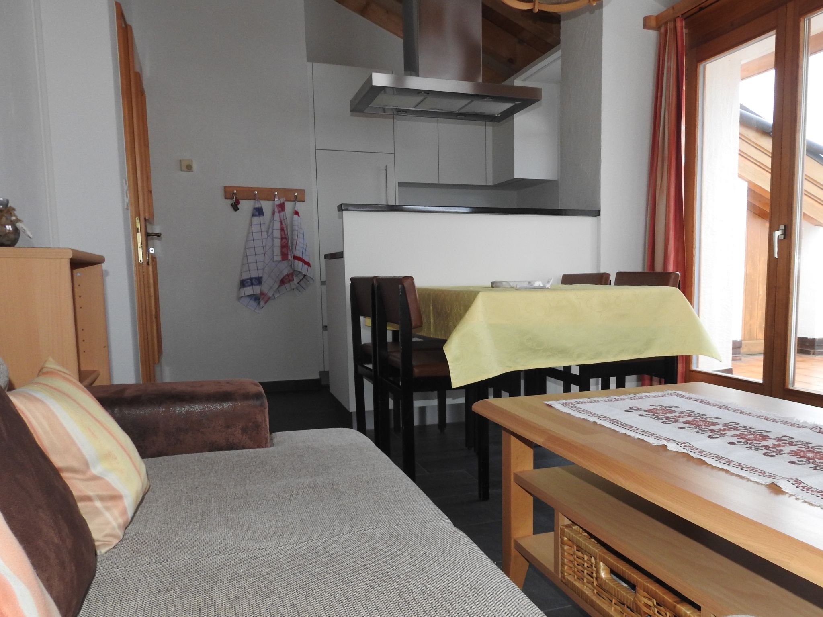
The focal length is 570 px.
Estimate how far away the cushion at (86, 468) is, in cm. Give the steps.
Edge pixels: (40, 369), (128, 525)
Actual span ≈ 32.5 cm
Span in the image = sqrt((128 - 40)^2 + (525 - 369)^2) = 179 px
Distance = focal length * actual span / span in the image = 570 * 32.5 / 179 = 103.5 cm
